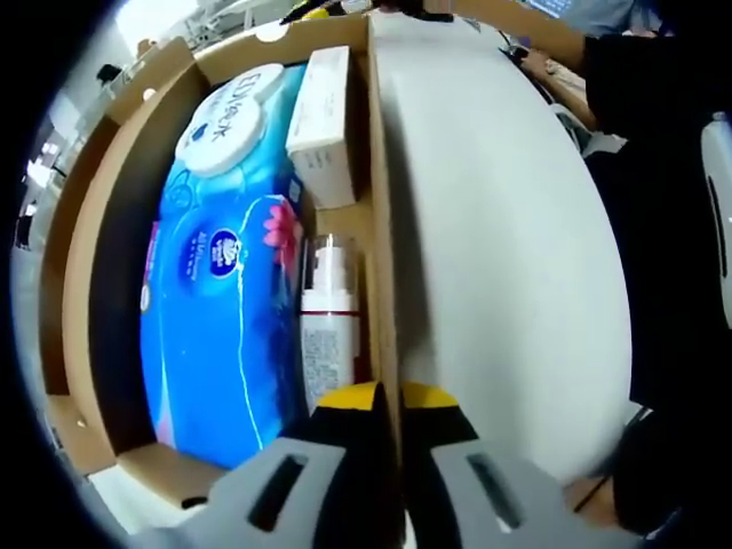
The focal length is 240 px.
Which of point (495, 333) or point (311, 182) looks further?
point (495, 333)

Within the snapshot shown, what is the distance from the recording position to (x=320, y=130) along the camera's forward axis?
95 millimetres

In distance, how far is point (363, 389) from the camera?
97mm

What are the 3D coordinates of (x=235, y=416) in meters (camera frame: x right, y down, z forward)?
(-0.063, 0.061, 0.076)

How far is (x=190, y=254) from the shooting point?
0.086 m

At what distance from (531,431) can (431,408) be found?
0.426 ft

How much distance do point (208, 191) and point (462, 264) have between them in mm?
161

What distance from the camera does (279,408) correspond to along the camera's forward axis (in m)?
0.085

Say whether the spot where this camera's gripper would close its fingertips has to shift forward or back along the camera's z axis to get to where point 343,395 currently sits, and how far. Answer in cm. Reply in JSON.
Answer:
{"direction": "back", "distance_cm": 3.3}

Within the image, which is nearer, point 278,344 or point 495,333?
point 278,344

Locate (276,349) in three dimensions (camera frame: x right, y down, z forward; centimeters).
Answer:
(-4.5, 3.1, 9.2)

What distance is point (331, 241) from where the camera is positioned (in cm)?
12.8

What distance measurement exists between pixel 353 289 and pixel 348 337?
0.083 feet

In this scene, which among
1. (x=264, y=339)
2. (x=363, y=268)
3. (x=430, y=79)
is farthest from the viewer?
(x=430, y=79)

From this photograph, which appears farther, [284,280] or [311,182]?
[311,182]

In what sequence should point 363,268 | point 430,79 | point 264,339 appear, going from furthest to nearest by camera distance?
point 430,79
point 363,268
point 264,339

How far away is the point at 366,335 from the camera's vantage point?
133 millimetres

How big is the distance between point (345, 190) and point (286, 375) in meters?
0.105

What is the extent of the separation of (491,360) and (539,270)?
0.259 feet

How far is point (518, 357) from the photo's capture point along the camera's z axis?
14.4 centimetres

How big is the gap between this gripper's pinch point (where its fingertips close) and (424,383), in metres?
0.038

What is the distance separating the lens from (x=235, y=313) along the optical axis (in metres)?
0.085

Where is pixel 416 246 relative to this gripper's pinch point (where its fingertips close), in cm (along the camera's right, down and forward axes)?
(2.5, -7.0, 3.3)

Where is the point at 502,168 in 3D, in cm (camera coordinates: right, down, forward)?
(10.4, -9.3, 17.5)

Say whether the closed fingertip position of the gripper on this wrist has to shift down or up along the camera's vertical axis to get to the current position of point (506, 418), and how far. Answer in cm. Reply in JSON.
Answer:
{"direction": "down", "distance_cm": 5.2}

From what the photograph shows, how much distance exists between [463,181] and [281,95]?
0.484 ft

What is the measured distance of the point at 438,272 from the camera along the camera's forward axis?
154 mm
